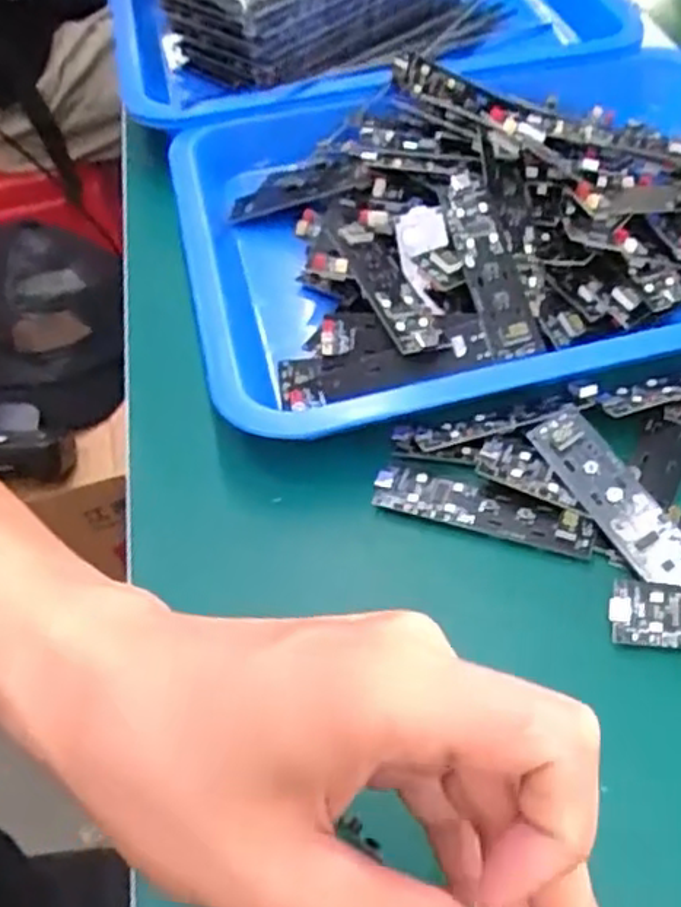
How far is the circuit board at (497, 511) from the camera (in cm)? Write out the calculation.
Edges: (374, 481), (595, 537)
True size: about 9.3 cm
Size in the image = sqrt((595 - 374)^2 + (537 - 481)^2) = 228 px
Focal length: about 850 px
Depth = focal length * true size / size in the image = 850 * 9.3 / 228 = 34.7 cm
